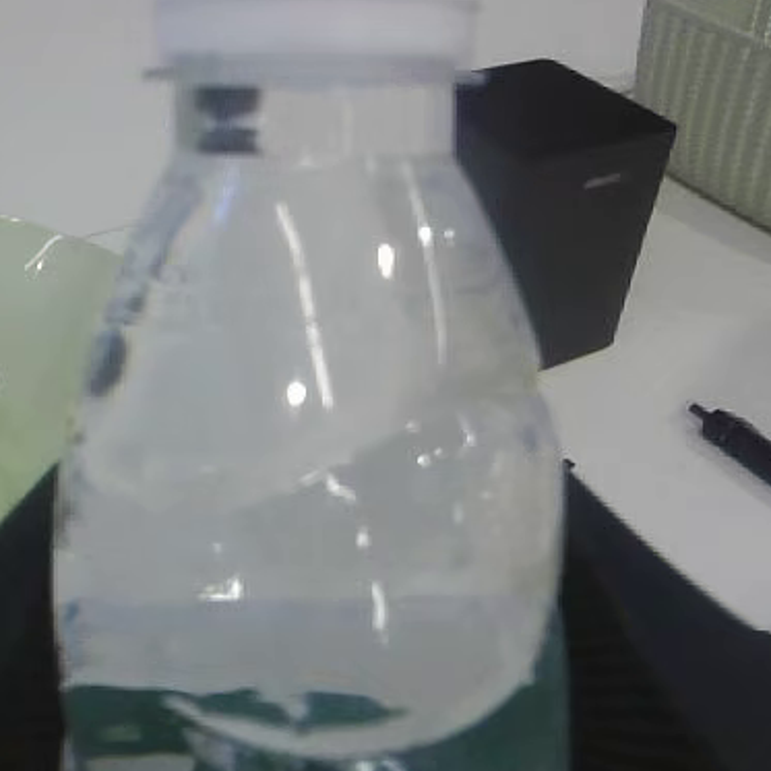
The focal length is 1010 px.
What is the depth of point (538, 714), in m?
0.089
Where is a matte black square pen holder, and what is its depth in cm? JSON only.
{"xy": [563, 158], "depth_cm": 35.1}
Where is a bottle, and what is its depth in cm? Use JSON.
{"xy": [311, 519], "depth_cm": 8.4}
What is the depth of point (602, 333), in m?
0.420
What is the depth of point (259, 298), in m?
0.088
